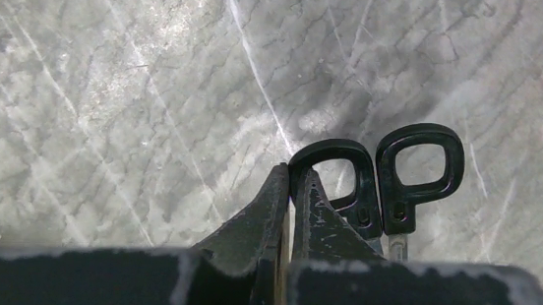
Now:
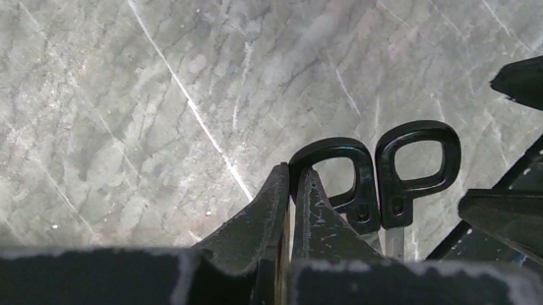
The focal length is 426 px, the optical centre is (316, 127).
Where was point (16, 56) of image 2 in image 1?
[115, 89]
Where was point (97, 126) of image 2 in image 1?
[189, 171]
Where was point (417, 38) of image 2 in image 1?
out of view
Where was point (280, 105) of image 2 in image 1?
hidden
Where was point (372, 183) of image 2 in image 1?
moved
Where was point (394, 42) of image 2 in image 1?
out of view
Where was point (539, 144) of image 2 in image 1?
out of view
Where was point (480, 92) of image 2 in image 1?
out of view
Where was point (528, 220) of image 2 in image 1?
moved
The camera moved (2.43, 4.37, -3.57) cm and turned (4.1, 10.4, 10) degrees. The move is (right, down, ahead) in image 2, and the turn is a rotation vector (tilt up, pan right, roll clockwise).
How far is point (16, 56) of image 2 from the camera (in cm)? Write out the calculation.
In image 1: (115, 89)
Lens distortion: small
Without the rotation = (115, 89) rotated by (-4.1, -10.4, -10) degrees = (10, 164)
Disparity in y = 164 - 56 = 108 px
Pixels from centre = 164 - 127 = 37 px
Depth = (focal length * move down - pixels from centre * move ahead) / disparity = (426 * 4.37 - 37 * (-3.57)) / 108 = (1861.62 - (-132.09)) / 108 = 1993.71 / 108 = 18.5 cm
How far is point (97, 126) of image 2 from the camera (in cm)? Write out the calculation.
In image 1: (189, 171)
Lens distortion: small
Without the rotation = (189, 171) rotated by (-4.1, -10.4, -10) degrees = (111, 237)
Disparity in y = 237 - 126 = 111 px
Pixels from centre = 237 - 127 = 110 px
Depth = (focal length * move down - pixels from centre * move ahead) / disparity = (426 * 4.37 - 110 * (-3.57)) / 111 = (1861.62 - (-392.7)) / 111 = 2254.32 / 111 = 20.3 cm
